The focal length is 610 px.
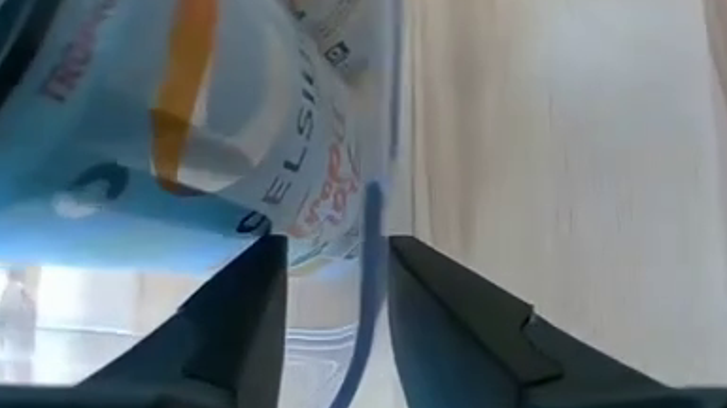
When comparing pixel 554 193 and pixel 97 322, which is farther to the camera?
pixel 97 322

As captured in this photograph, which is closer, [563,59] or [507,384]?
[507,384]

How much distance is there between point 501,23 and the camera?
7.60 inches

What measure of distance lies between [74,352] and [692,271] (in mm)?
198

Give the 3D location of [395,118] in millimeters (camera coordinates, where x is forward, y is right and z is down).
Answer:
(197, 10, -28)

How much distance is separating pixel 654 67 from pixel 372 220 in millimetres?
92

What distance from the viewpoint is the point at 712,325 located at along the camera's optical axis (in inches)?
6.81

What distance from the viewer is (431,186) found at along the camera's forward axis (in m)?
0.193

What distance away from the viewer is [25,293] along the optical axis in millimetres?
220

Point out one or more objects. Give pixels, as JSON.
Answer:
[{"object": "clear bin wall", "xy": [382, 97]}]

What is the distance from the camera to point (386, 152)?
7.75 inches

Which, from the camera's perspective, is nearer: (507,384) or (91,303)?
(507,384)

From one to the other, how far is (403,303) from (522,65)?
0.387 feet

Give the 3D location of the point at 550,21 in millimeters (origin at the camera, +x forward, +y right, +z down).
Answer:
(190, 56, -56)

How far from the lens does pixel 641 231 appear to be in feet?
0.587

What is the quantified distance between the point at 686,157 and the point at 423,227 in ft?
0.243

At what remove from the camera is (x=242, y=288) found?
0.267ft

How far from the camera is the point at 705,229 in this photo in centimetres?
17.6
